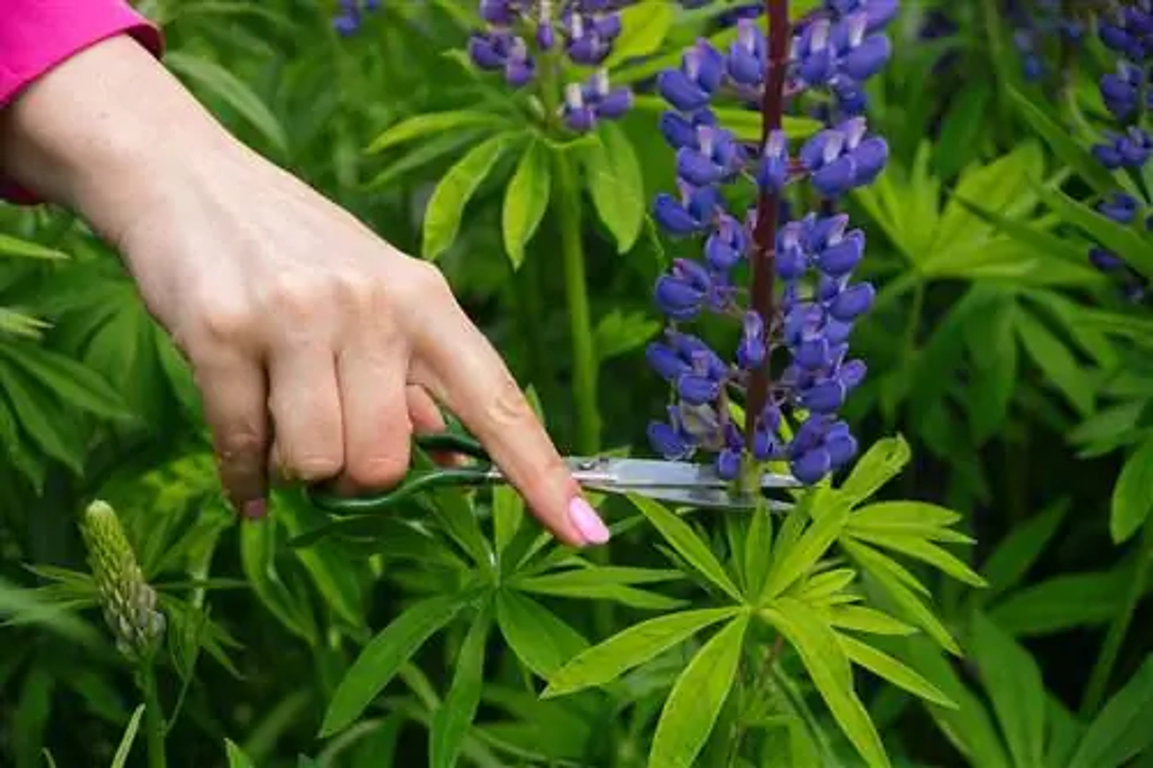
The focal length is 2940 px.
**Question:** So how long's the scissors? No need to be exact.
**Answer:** 14 centimeters.

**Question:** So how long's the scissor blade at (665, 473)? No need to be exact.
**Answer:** 7 centimeters.

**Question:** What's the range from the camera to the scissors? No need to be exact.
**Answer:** 85 centimeters.

